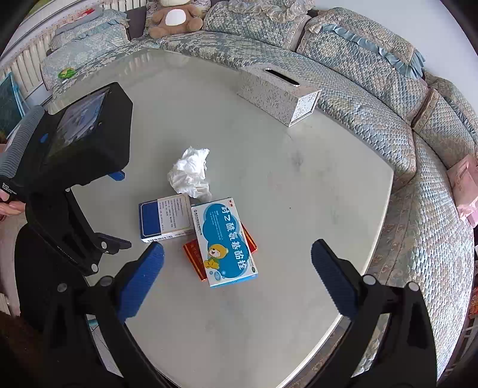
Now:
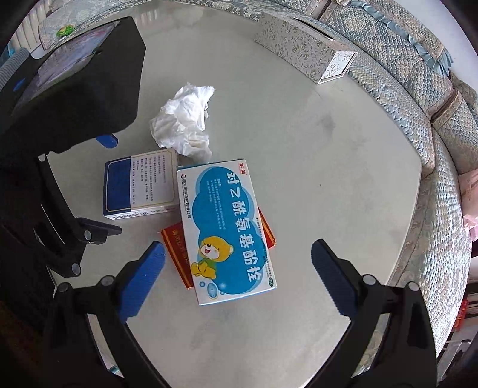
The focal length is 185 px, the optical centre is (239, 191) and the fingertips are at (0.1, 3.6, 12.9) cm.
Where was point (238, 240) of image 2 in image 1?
[231, 245]
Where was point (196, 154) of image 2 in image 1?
[201, 196]
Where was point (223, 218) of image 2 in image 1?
[221, 233]
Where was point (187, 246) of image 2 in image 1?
[201, 252]
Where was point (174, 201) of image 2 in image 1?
[190, 226]
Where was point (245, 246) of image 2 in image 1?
[235, 248]
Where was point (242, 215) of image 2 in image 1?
[232, 231]
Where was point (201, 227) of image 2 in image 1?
[208, 239]
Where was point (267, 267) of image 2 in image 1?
[250, 260]
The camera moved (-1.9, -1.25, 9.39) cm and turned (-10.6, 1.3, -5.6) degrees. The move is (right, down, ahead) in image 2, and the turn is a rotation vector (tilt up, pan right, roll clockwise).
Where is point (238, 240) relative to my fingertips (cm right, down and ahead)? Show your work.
Same point in image 1: (231, 245)
Lens distortion: small
Without the rotation = (231, 245) rotated by (10.6, -1.3, 5.6) degrees = (224, 208)
Parallax in y = 208 - 240 = -32 px
Pixels from centre = 208 - 191 = 17 px
Depth = (focal length × move down - pixels from centre × move ahead) / parallax = (185 × (-1.25) - 17 × 9.39) / (-32) = (-231.25 - 159.63) / (-32) = -390.88 / (-32) = 12.2 cm
Right of the camera = (x - centre x) × depth / focal length = (238 - 239) × 12.2 / 185 = -0.1 cm
Down from the camera = (y - centre y) × depth / focal length = (240 - 191) × 12.2 / 185 = 3.2 cm
Offset = (right, down, depth) - fingertips = (-0.1, 3.2, 12.2) - (0.1, 3.6, 12.9) = (-0.2, -0.4, -0.7) cm
Between the fingers? yes
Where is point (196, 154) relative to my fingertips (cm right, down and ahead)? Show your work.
Same point in image 1: (201, 196)
Lens distortion: small
Without the rotation = (201, 196) rotated by (10.6, -1.3, 5.6) degrees = (197, 157)
Parallax in y = 157 - 154 = 3 px, too small to triangulate
Estimated depth ≈ 17.7 cm
Right of the camera ≈ -4.3 cm
Down from the camera ≈ -3.7 cm
Offset = (right, down, depth) - fingertips = (-4.3, -3.7, 17.7) - (0.1, 3.6, 12.9) = (-4.4, -7.3, 4.8) cm
Between the fingers? no
